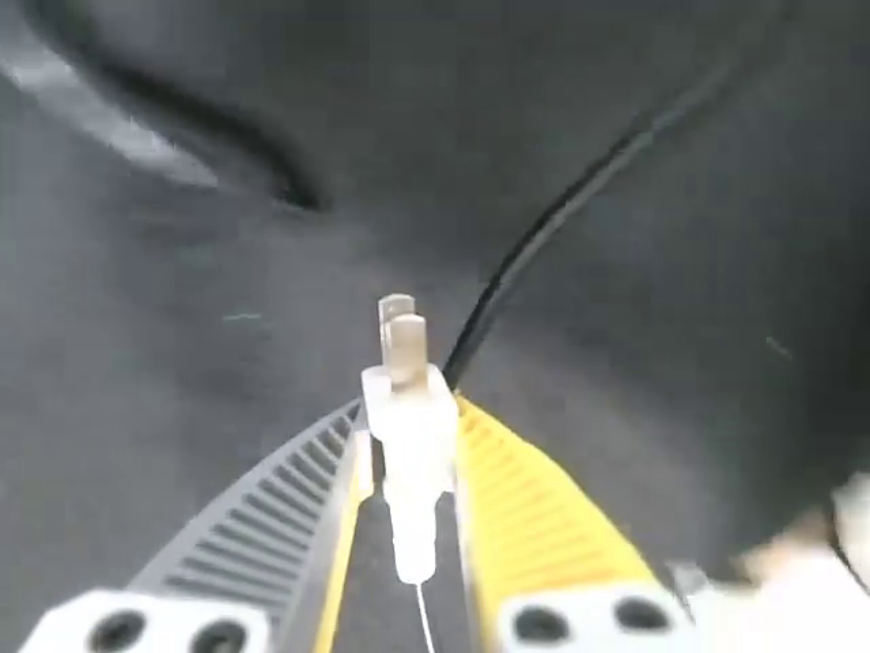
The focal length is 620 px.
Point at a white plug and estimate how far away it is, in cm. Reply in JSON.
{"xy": [412, 408], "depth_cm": 11.8}
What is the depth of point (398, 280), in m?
0.156
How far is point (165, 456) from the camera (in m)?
0.178
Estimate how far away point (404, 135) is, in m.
0.141
